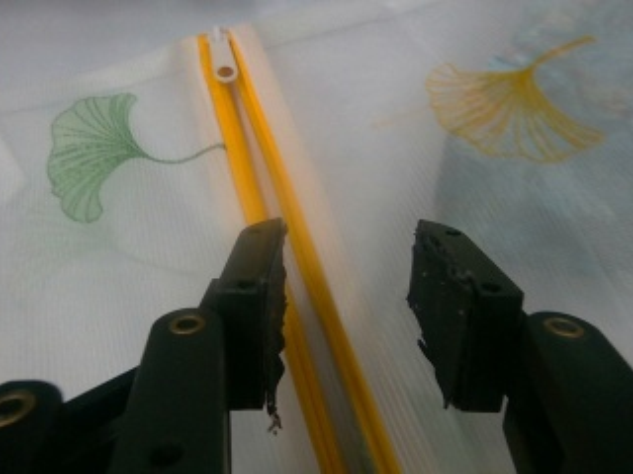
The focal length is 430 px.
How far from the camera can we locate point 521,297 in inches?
2.78

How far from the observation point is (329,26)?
175mm

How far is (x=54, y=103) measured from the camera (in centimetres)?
15.4

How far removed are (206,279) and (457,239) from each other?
0.071 metres

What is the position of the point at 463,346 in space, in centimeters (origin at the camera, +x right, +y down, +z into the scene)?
(2.5, 1.9, 7.5)

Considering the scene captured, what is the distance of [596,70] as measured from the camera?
16.3cm

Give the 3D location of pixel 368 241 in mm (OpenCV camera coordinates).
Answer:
(16, 1, 129)

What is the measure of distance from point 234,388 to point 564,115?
14.6 cm

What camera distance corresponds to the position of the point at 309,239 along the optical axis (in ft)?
0.425

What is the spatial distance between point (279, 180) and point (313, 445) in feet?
0.256

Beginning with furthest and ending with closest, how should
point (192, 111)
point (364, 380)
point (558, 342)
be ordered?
point (192, 111)
point (364, 380)
point (558, 342)

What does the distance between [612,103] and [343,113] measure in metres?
0.097

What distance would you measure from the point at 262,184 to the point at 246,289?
0.071 m

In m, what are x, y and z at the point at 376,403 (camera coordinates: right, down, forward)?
(0.015, 0.042, 0.109)

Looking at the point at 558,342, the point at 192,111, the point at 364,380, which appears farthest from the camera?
the point at 192,111

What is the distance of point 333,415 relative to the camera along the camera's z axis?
0.357ft

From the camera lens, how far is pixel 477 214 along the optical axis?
134 millimetres

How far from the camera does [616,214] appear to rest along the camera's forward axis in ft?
0.441

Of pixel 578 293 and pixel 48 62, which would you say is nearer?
pixel 578 293

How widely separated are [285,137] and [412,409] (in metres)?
0.094

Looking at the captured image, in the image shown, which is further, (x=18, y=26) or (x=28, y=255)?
(x=18, y=26)

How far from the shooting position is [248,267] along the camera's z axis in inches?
3.15
